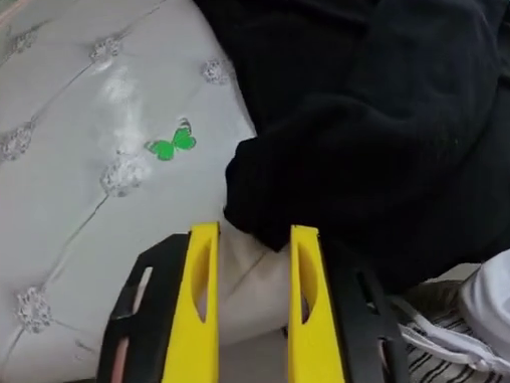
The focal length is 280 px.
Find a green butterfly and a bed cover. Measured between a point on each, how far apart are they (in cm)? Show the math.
Green butterfly: pixel (184, 139), depth ≈ 20.0 cm
Bed cover: pixel (106, 55), depth ≈ 21.1 cm
Gap across the image ≈ 12.6 cm
Depth gap = 21.1 − 20.0 = 1.1 cm
Distance = √(gap across the image² + depth gap²) = √(12.6² + 1.1²) = 12.6 cm
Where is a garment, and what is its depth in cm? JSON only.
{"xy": [395, 103], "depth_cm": 20.7}
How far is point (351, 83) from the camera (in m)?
0.214
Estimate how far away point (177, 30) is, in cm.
22.4
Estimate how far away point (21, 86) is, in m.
0.197
